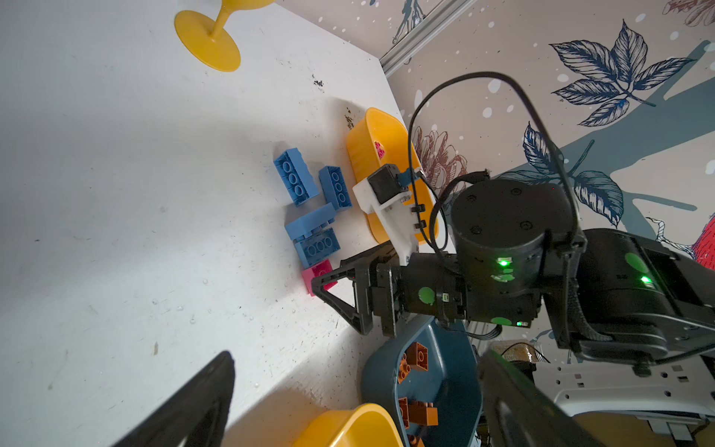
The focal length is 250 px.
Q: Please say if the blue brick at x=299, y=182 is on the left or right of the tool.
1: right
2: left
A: 2: left
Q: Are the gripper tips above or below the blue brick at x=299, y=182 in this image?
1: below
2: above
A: 1: below
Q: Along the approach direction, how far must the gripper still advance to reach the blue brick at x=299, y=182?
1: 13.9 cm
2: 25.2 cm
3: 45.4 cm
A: 2: 25.2 cm
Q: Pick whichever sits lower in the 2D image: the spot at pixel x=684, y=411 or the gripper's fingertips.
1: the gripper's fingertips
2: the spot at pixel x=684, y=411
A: 2: the spot at pixel x=684, y=411
